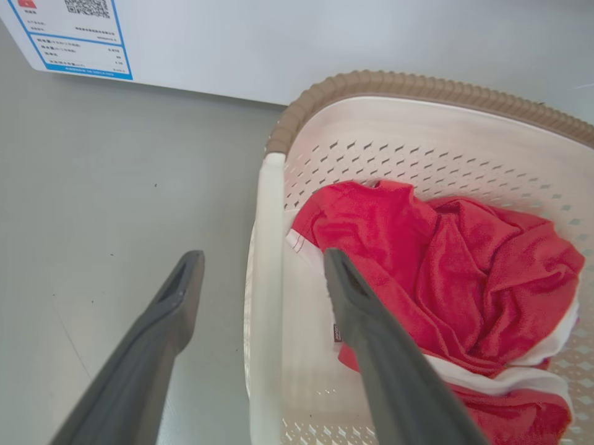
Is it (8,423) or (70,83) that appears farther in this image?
(70,83)

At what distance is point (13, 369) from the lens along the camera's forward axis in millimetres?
206

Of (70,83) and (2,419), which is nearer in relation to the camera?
(2,419)

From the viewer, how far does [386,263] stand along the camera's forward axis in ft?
0.836

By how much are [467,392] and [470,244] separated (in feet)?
0.373

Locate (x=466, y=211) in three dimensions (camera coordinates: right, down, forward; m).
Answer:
(0.139, -0.009, 0.264)

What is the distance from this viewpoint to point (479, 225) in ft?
0.862

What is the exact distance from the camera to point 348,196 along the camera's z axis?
25.7cm

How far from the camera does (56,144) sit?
10.27 inches

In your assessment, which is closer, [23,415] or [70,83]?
[23,415]

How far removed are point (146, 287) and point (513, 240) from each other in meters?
0.307

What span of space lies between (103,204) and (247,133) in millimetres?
151

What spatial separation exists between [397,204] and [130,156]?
24.7 cm

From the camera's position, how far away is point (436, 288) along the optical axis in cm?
24.5

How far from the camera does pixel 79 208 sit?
25.4 cm

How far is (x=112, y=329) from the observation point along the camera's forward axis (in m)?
0.231

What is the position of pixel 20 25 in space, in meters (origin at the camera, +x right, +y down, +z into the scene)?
(-0.194, -0.140, 0.195)

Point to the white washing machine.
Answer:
(306,44)
